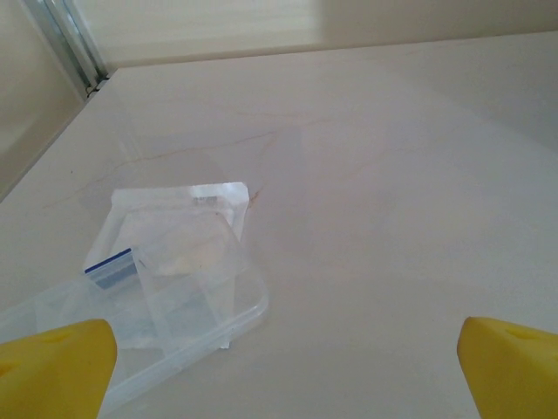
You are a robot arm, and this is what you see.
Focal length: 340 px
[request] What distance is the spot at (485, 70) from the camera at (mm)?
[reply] Estimated at 313 millimetres.
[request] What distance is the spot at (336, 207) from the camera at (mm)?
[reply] Estimated at 218 millimetres.
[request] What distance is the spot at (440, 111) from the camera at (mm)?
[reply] Estimated at 276 millimetres.
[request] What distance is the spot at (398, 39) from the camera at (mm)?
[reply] Estimated at 396 millimetres.
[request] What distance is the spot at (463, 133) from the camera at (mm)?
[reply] Estimated at 254 millimetres.
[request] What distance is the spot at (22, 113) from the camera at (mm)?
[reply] Estimated at 366 millimetres.
